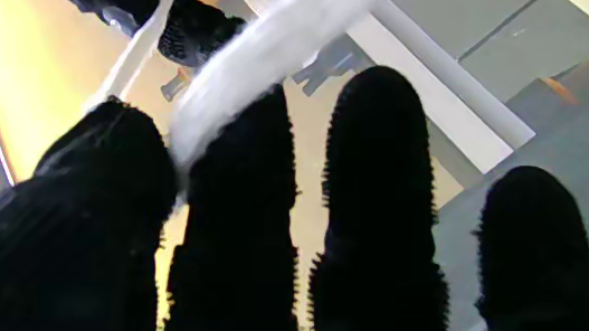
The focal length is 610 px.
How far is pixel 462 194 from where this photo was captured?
0.446 meters

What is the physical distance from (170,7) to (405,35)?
31.8cm

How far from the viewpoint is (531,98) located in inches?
17.31

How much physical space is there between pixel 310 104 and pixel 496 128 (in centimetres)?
14.5

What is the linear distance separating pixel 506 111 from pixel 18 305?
1.399 feet

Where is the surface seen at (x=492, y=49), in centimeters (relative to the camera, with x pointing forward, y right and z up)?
(45.8, 14.3, 8.5)

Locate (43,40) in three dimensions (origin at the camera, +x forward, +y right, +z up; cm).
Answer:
(62.4, -27.1, 13.4)

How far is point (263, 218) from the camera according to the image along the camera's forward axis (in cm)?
10.2

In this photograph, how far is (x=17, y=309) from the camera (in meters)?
0.060

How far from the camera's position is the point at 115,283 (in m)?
0.068

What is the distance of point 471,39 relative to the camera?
0.465m

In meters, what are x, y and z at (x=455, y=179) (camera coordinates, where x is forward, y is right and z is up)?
(0.450, 0.112, -0.009)

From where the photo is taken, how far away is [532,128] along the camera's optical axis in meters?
0.436

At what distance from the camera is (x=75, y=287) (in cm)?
6.4

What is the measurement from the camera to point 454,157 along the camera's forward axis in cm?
45.4

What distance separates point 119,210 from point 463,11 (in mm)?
443
